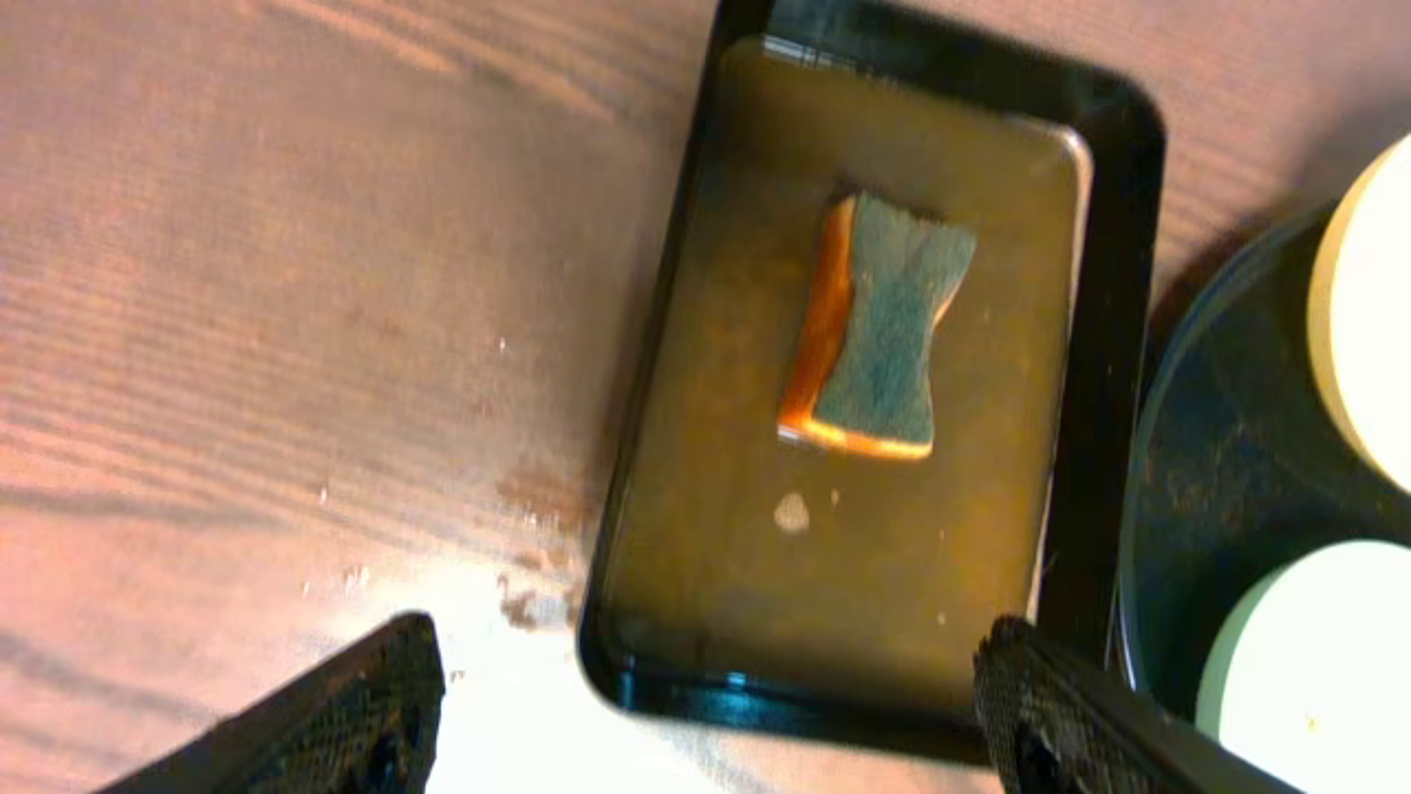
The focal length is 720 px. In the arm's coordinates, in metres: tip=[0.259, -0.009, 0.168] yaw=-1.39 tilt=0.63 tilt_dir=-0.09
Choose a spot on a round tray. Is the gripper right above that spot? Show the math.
Round tray: pixel (1251, 488)
Going straight down, the gripper lands at: (614, 557)
Offset right in the picture ≈ 0.280 m
Offset up in the picture ≈ 0.029 m
Picture right, in the arm's axes = (cos(yaw), sin(yaw)) = (cos(-1.39), sin(-1.39)) = (0.180, -0.984)
Picture up, in the arm's axes = (-sin(yaw), cos(yaw)) = (0.984, 0.180)
Move = offset right × picture right + offset up × picture up = 0.280 × (0.180, -0.984) + 0.029 × (0.984, 0.180) = (0.079, -0.270) m
Target = tip + move = (0.259, -0.009) + (0.079, -0.270) = (0.338, -0.279) m
Length of the move = √(0.079² + (-0.270)²) = 0.281 m
Lined up (within 0.02 m)? 0.281 ≥ 0.02, so no
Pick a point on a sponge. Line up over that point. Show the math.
Sponge: pixel (894, 256)
Going straight down, the gripper lands at: (614, 557)
Offset right in the picture ≈ 0.098 m
Offset up in the picture ≈ 0.112 m
Picture right, in the arm's axes = (cos(yaw), sin(yaw)) = (cos(-1.39), sin(-1.39)) = (0.180, -0.984)
Picture up, in the arm's axes = (-sin(yaw), cos(yaw)) = (0.984, 0.180)
Move = offset right × picture right + offset up × picture up = 0.098 × (0.180, -0.984) + 0.112 × (0.984, 0.180) = (0.128, -0.076) m
Target = tip + move = (0.259, -0.009) + (0.128, -0.076) = (0.387, -0.085) m
Length of the move = √(0.128² + (-0.076)²) = 0.149 m
Lined up before moving (within 0.02 m)? 0.149 ≥ 0.02, so no
